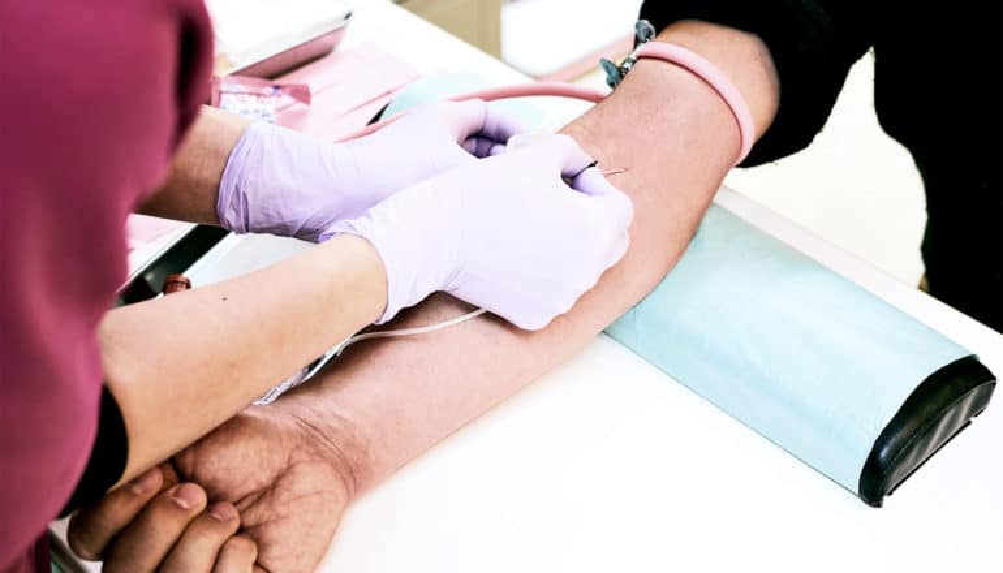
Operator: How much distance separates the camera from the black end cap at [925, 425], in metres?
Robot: Approx. 0.824 m.
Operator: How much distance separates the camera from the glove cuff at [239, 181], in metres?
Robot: Approx. 0.887 m.
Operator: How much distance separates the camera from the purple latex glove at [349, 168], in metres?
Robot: Approx. 0.896 m.
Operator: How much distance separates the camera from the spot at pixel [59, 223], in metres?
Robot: Approx. 0.536 m.
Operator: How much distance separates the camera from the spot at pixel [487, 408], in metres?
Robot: Approx. 0.876 m.
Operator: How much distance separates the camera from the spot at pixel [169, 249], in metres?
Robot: Approx. 0.976 m.
